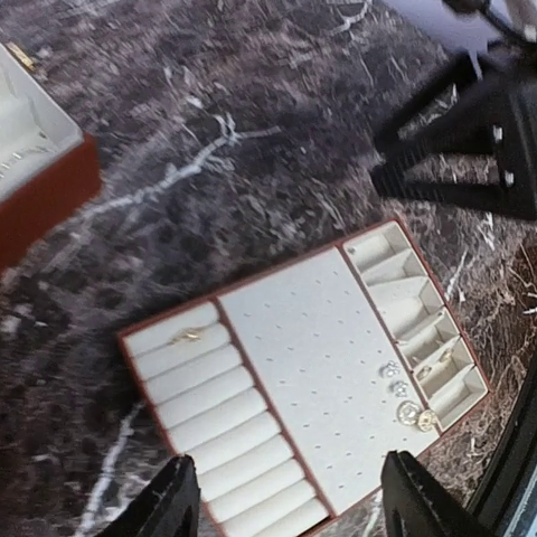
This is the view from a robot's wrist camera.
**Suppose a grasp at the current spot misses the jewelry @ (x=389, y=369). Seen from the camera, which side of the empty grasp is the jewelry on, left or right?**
right

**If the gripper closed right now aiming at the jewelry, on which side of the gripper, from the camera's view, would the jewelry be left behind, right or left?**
right

